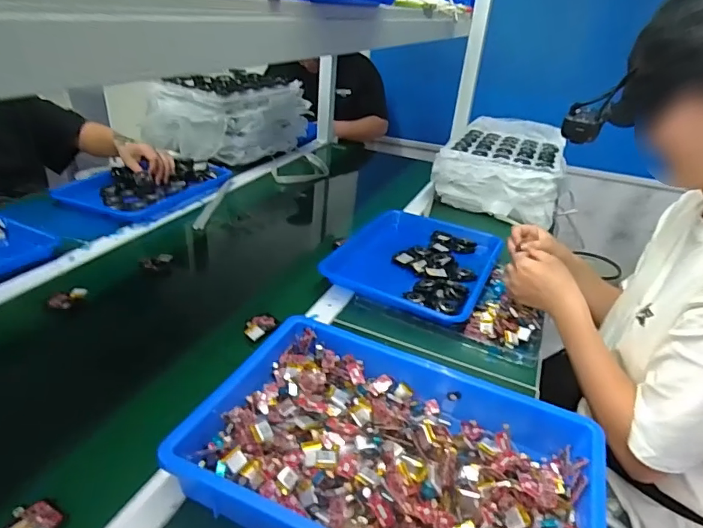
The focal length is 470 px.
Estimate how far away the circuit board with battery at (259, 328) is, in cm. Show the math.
Endpoints: (245, 336), (273, 316)
Real size ≈ 4.9 cm
Size in the image = √((273 − 245)² + (336 − 316)²) = 34 px
Distance = focal length × real size / size in the image = 470 × 4.9 / 34 = 67.7 cm
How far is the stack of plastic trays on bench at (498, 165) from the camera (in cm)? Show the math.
Endpoints: (431, 174), (565, 174)
Real size ≈ 34.2 cm
Size in the image = 565 − 431 = 134 px
Distance = focal length × real size / size in the image = 470 × 34.2 / 134 = 120.0 cm
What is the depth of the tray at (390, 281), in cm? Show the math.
Endpoints: (325, 257), (475, 307)
Real size ≈ 29.3 cm
Size in the image = √((475 − 325)² + (307 − 257)²) = 158 px
Distance = focal length × real size / size in the image = 470 × 29.3 / 158 = 87.2 cm
